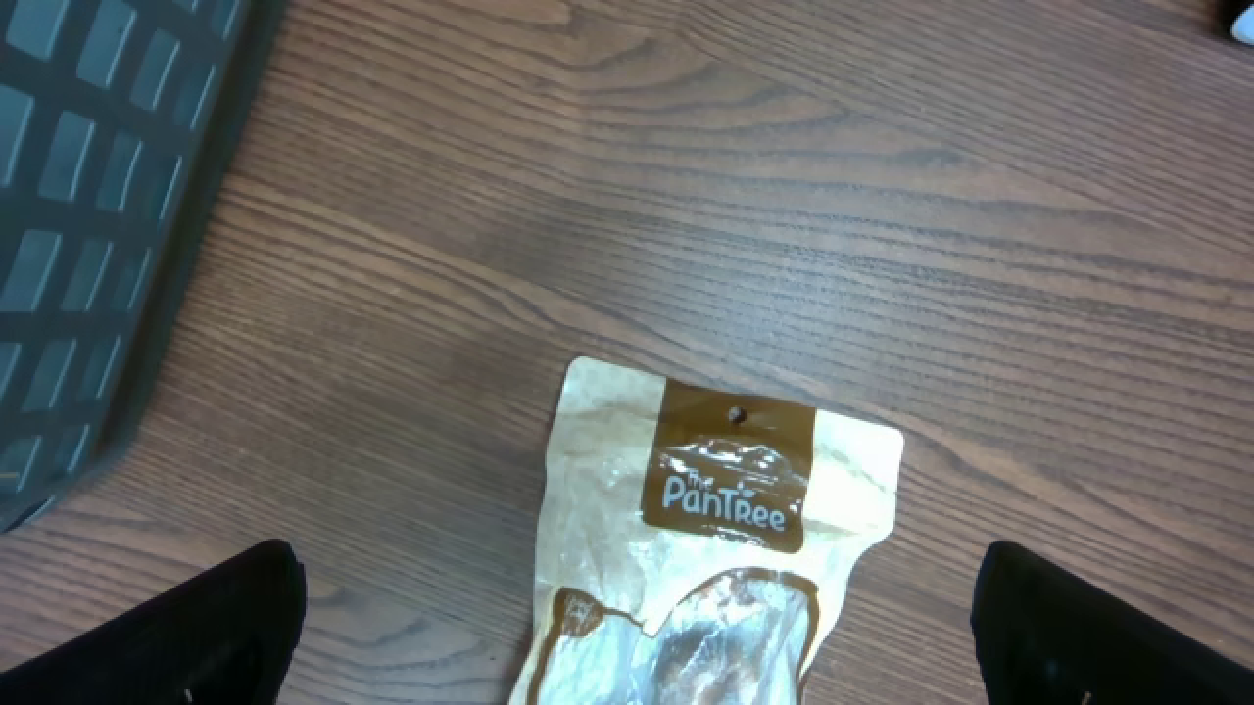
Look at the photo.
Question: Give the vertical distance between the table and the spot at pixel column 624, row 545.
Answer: 2.3 cm

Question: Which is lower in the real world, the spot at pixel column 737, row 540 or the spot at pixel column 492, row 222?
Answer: The spot at pixel column 492, row 222

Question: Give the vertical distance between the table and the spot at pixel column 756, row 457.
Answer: 1.7 cm

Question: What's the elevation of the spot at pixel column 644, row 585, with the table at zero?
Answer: 2.3 cm

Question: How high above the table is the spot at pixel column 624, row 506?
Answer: 2.4 cm

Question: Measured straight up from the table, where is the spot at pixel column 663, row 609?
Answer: 2.2 cm

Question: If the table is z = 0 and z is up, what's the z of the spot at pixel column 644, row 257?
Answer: 0.0 cm

